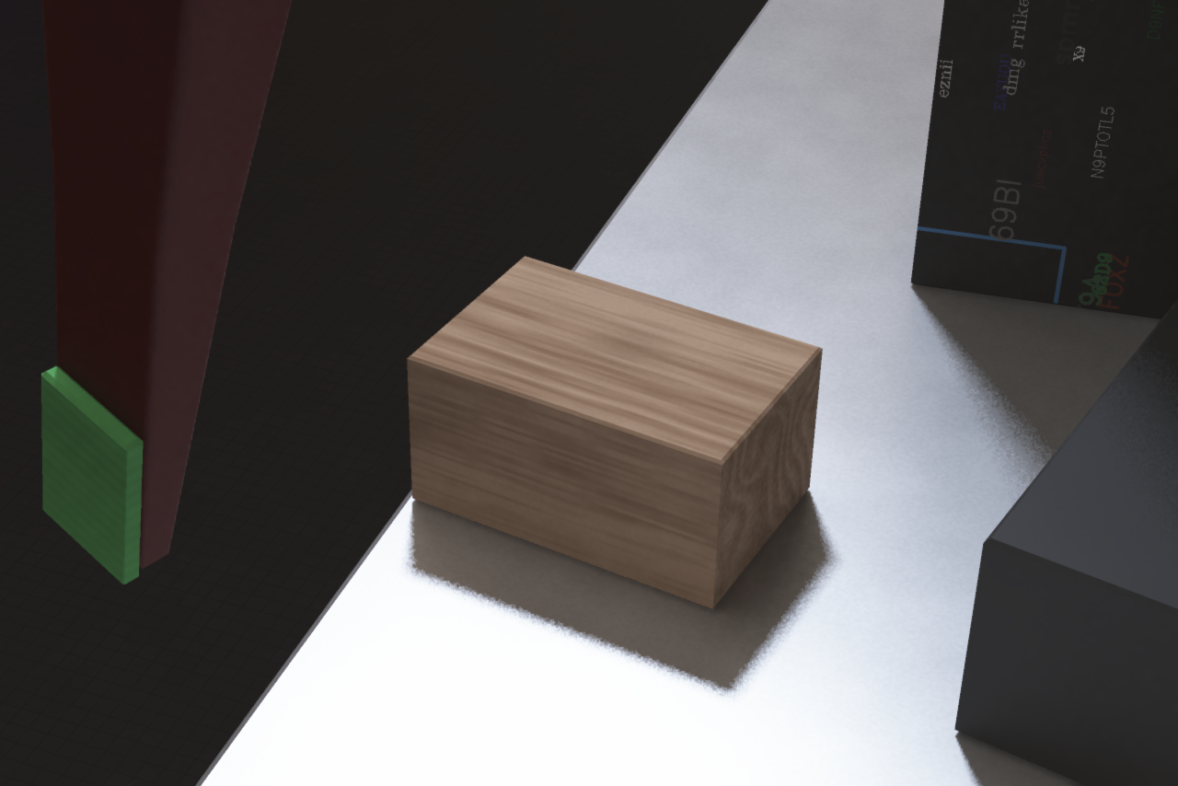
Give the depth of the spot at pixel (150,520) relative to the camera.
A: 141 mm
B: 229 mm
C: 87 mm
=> B: 229 mm
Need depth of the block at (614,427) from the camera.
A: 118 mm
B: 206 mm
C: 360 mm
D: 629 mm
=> C: 360 mm
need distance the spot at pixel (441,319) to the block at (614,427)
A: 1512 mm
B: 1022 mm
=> A: 1512 mm
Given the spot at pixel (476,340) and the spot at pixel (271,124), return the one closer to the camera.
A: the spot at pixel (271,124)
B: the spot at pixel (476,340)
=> B: the spot at pixel (476,340)
